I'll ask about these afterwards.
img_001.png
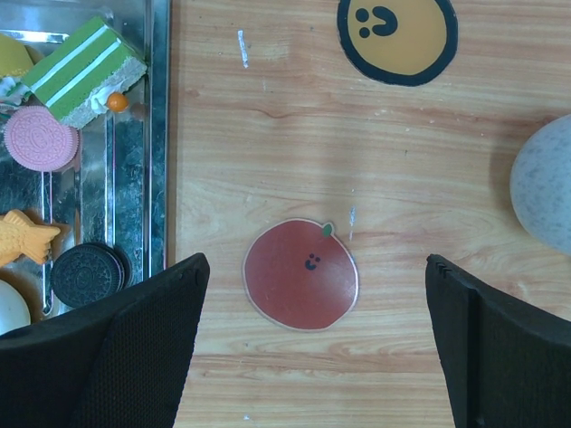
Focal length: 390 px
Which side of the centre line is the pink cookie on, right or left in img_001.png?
left

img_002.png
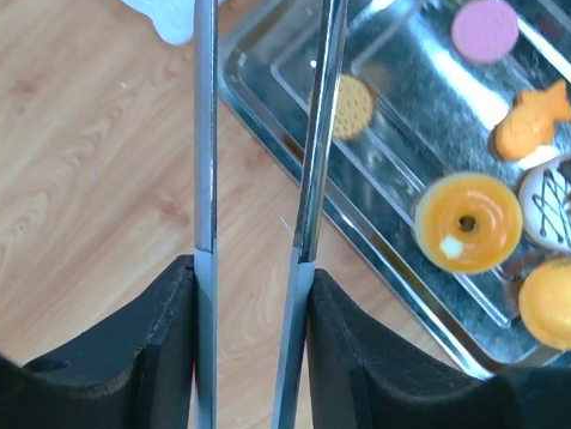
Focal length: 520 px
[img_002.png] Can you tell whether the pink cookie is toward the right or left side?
right

